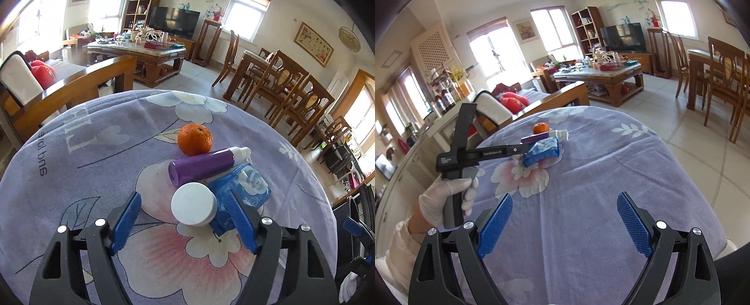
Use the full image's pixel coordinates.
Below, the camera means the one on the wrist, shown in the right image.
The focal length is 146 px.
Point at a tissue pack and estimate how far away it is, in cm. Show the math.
Pixel: (542, 150)
Opposite edges: (522, 157), (559, 145)
Span in the image = √((559 − 522)² + (157 − 145)²) = 39 px
Actual span ≈ 7.8 cm
Distance = focal length × actual span / span in the image = 146 × 7.8 / 39 = 29.2 cm
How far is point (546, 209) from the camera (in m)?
0.202
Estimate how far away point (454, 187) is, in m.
0.170
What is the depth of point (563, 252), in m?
0.148
